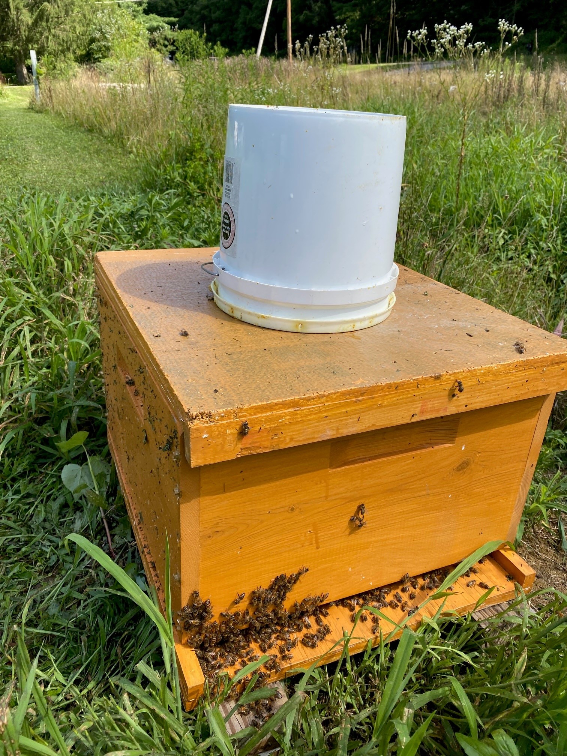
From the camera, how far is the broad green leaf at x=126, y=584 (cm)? 76.3
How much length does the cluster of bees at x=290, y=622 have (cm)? 34.0
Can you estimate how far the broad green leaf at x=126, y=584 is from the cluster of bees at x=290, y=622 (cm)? 21.4
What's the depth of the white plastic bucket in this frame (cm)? 79.7
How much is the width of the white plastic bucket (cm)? 24.2
